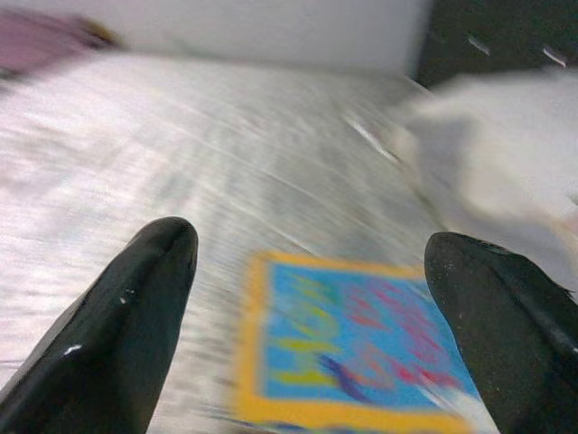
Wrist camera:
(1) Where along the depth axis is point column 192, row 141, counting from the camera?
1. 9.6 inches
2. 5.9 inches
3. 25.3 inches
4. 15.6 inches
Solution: 3
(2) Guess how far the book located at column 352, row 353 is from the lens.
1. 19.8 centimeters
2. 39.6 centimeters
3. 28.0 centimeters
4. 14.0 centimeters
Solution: 3
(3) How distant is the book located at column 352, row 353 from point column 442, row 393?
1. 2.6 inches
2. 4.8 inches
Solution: 1
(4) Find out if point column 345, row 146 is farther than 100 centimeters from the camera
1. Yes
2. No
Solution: 2
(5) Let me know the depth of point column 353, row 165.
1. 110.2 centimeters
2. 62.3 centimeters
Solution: 2
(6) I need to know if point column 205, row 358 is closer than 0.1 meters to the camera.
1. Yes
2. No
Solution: 2
